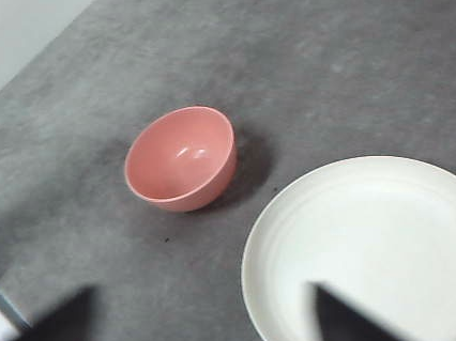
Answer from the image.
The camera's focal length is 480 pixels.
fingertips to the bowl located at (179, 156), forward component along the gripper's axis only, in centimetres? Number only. 41
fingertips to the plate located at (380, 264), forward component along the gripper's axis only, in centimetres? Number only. 24
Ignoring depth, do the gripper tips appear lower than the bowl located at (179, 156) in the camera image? yes
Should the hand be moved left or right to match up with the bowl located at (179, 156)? left
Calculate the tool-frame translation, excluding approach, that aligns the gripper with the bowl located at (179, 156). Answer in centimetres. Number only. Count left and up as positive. [2, -10]
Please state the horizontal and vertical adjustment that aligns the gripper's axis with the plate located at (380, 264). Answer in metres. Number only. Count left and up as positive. [-0.15, -0.13]
